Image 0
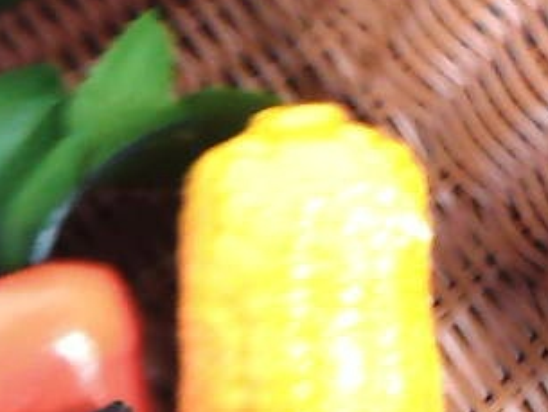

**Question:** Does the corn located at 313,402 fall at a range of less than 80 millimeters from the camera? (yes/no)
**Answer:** No

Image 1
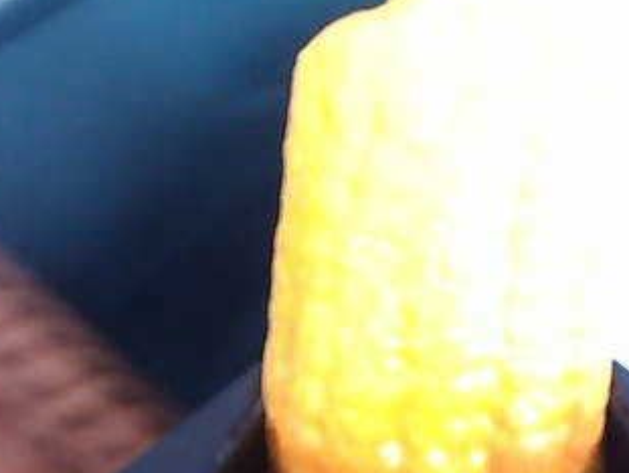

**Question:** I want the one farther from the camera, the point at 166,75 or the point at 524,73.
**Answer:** point at 166,75

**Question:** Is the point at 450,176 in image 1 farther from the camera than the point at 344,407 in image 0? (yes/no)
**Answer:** No

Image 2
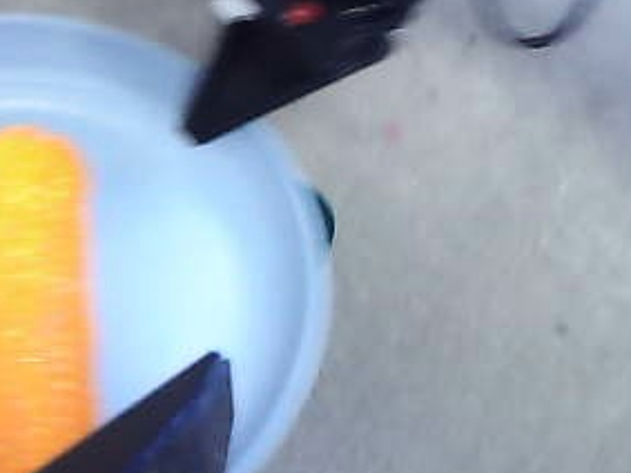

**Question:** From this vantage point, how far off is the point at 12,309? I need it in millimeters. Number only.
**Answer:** 333

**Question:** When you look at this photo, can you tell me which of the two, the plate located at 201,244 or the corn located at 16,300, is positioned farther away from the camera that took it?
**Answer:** plate

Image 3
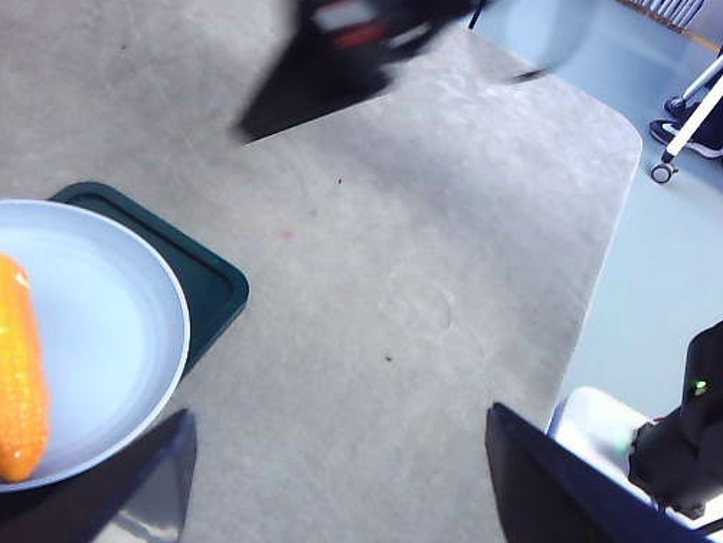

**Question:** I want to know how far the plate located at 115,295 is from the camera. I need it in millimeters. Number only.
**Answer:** 454

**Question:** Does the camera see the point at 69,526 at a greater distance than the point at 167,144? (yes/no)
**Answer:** No

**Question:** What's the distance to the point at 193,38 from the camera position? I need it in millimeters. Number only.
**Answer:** 676

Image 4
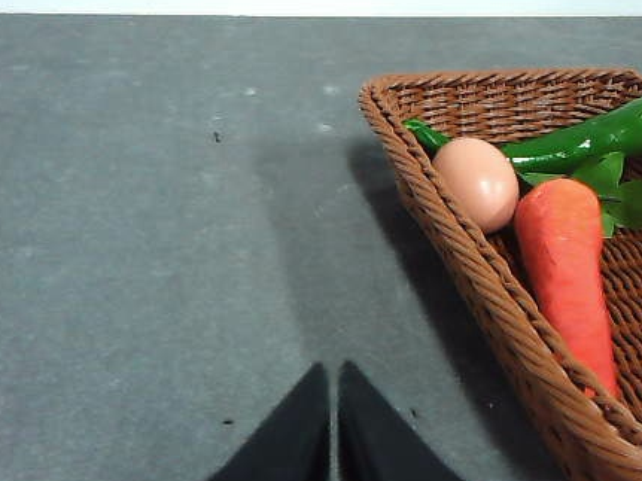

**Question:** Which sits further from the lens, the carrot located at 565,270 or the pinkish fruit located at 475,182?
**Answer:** pinkish fruit

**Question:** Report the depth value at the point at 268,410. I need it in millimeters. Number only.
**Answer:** 275

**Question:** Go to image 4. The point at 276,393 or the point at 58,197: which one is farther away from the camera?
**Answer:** point at 58,197

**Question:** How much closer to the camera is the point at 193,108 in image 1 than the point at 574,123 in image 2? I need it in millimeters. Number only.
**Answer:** 225

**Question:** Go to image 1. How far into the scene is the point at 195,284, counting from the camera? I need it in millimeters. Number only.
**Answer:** 308

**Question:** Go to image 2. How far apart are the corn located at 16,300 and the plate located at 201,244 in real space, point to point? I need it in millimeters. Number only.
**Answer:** 78

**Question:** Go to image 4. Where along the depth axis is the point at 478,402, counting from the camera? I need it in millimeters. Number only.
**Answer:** 282

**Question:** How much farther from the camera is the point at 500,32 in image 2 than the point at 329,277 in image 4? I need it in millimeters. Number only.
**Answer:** 241

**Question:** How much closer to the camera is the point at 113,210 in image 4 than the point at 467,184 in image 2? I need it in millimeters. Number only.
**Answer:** 129

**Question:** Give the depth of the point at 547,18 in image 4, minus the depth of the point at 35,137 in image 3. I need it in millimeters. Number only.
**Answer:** 219

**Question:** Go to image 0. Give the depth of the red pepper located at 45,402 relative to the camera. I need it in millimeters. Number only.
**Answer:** 137

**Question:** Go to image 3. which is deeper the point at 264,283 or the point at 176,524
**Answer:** point at 264,283

